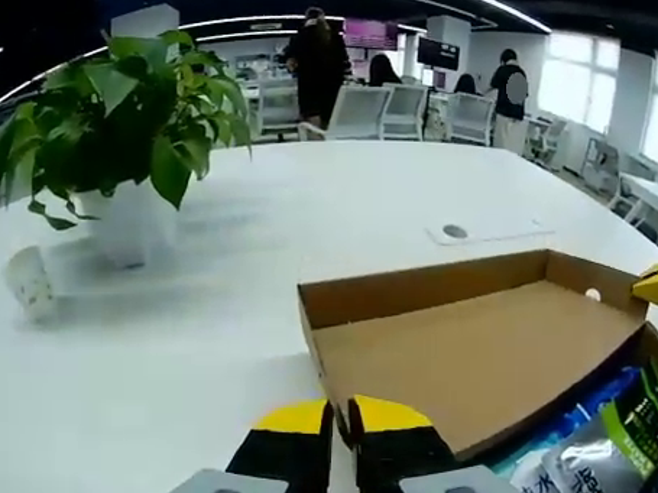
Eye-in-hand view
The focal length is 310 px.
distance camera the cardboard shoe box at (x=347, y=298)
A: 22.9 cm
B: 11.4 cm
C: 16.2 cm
A
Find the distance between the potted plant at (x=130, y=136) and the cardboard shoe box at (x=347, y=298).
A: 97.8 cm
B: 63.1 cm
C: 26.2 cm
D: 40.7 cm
C
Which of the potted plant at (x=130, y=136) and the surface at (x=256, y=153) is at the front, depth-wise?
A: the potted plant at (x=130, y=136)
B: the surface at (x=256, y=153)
A
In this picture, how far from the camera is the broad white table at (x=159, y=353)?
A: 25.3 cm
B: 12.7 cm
A
